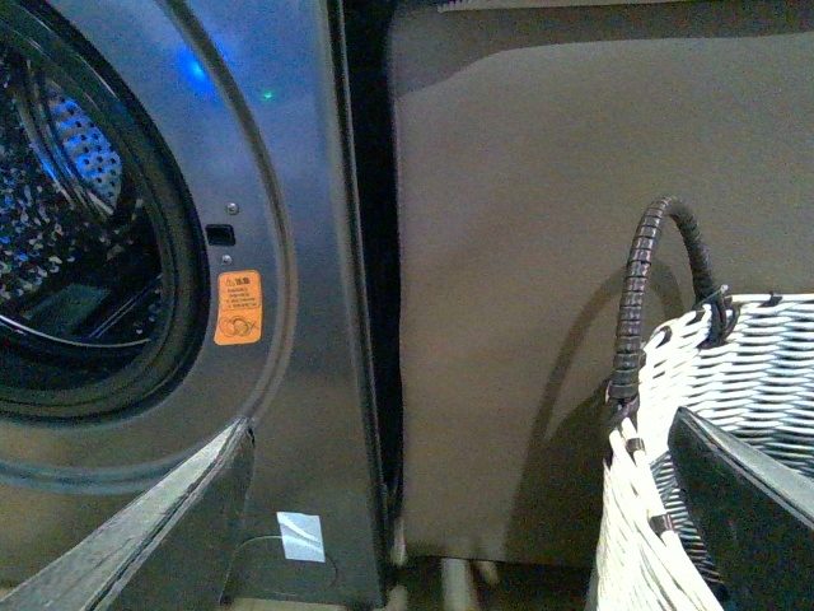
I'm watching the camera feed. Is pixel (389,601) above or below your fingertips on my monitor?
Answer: below
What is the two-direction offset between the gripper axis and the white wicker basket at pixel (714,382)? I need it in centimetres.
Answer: right: 20.6 centimetres, down: 15.0 centimetres
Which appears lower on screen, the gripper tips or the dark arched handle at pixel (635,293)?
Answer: the gripper tips
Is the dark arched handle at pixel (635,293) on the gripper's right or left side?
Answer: right
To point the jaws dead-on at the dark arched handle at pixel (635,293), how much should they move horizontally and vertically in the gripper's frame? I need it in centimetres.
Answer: right: 9.1 centimetres, down: 3.4 centimetres
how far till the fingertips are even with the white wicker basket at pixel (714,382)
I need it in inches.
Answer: about 8.1 inches
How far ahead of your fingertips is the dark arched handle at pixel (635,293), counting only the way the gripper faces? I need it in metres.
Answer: about 0.120 metres
